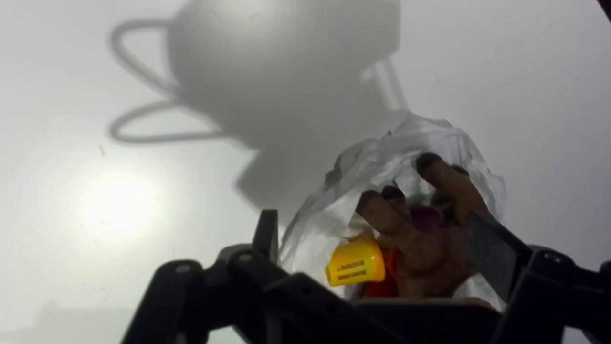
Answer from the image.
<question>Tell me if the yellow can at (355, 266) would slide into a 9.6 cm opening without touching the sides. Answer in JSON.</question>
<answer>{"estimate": true}</answer>
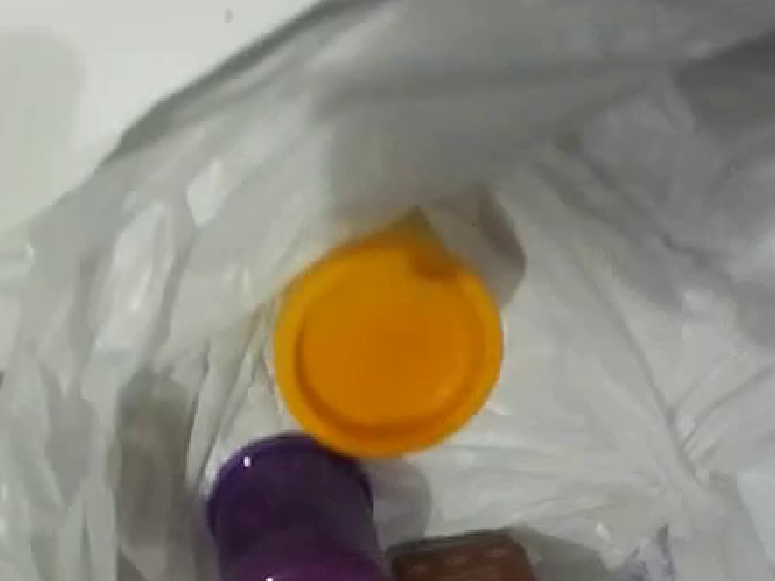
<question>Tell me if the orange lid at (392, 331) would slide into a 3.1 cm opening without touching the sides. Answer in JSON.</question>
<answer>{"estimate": false}</answer>
